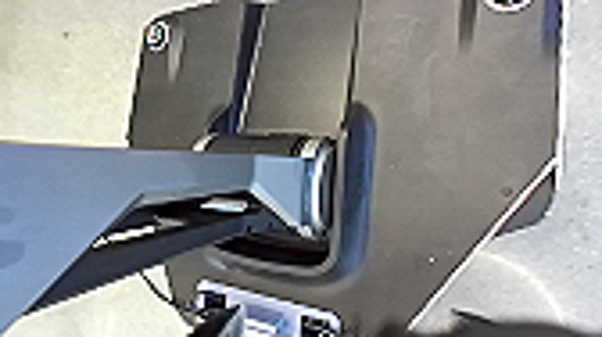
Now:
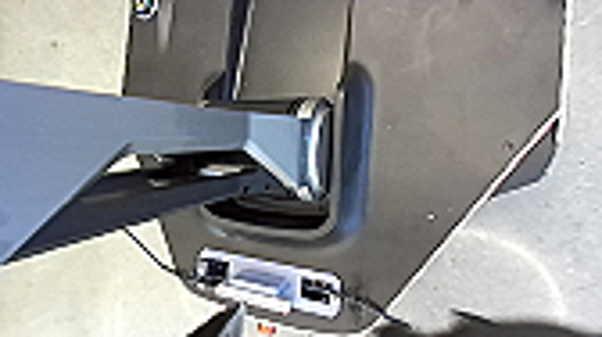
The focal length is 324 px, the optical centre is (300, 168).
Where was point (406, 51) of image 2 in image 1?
[408, 95]
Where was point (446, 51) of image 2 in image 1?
[446, 96]
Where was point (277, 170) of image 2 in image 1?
[280, 209]
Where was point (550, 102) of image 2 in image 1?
[546, 149]
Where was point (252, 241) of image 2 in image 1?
[250, 275]
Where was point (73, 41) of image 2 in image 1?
[83, 64]
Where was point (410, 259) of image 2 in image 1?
[410, 301]
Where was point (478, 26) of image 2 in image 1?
[477, 74]
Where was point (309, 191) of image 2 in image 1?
[310, 229]
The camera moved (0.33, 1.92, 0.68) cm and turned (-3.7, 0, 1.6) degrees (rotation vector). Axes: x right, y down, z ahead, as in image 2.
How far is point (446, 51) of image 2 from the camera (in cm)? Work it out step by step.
In image 1: (446, 96)
Lens distortion: small
Without the rotation = (446, 96) rotated by (3.7, 0, -1.6) degrees = (446, 70)
Disparity in y = 70 - 51 = 19 px
Pixels from centre = 70 - 168 = -98 px
Depth = (focal length * move down - pixels from centre * move ahead) / disparity = (324 * 1.92 - (-98) * 0.68) / 19 = (622.08 - (-66.64)) / 19 = 688.72 / 19 = 36.2 cm
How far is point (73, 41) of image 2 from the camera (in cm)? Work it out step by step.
In image 1: (83, 64)
Lens distortion: small
Without the rotation = (83, 64) rotated by (3.7, 0, -1.6) degrees = (75, 47)
Disparity in y = 47 - 41 = 6 px, too small to triangulate
Depth ~ 104.1 cm
